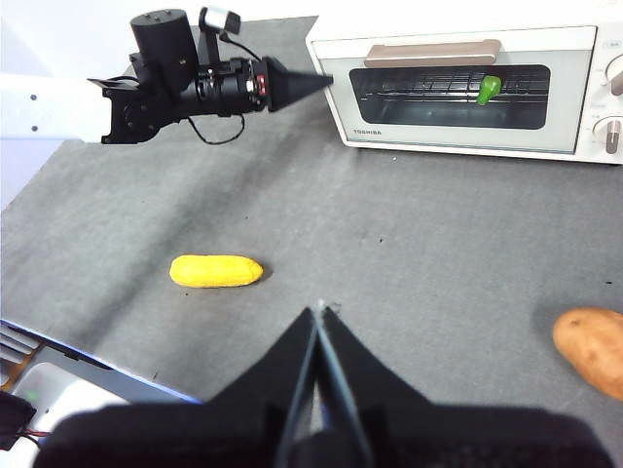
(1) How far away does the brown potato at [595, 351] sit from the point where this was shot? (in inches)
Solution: The brown potato at [595, 351] sits about 14.5 inches away.
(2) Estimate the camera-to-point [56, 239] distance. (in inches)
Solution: Somewhere near 30.1 inches.
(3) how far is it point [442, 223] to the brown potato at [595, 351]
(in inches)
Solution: About 8.7 inches.
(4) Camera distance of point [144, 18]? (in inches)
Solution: Looks like 18.4 inches.
